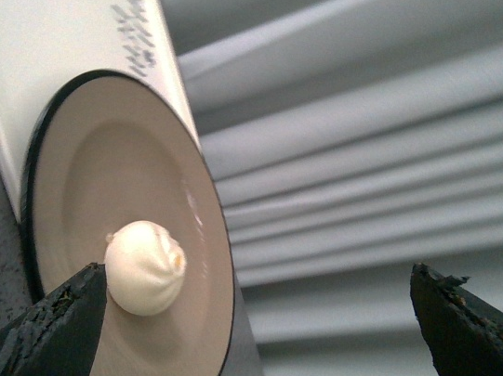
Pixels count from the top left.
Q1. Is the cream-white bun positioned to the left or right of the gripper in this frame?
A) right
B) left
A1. B)

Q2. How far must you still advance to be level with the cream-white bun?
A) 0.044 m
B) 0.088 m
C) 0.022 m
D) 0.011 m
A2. B)

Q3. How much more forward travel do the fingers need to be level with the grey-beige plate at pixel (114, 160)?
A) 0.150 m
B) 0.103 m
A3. A)

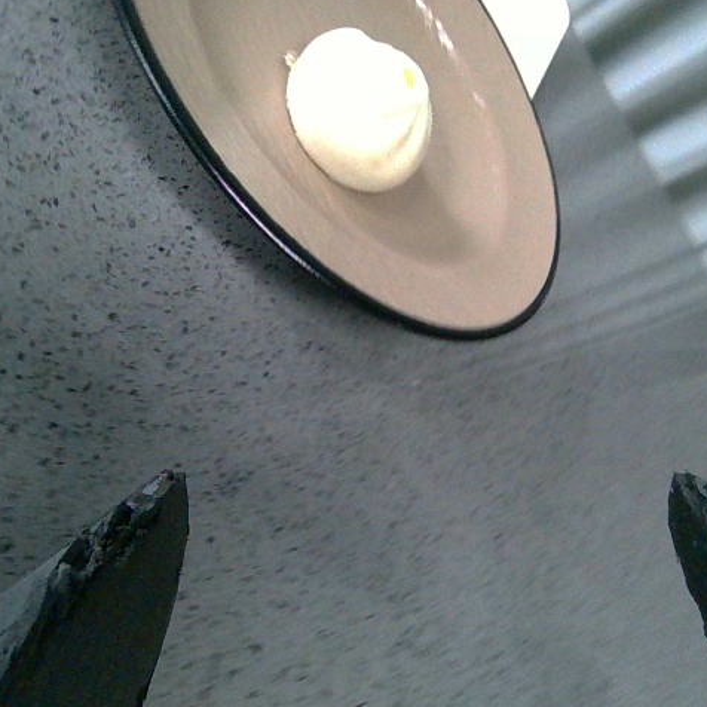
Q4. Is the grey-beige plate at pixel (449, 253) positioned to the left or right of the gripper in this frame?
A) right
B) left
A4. A)

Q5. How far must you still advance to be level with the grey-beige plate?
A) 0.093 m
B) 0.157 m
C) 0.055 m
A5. B)

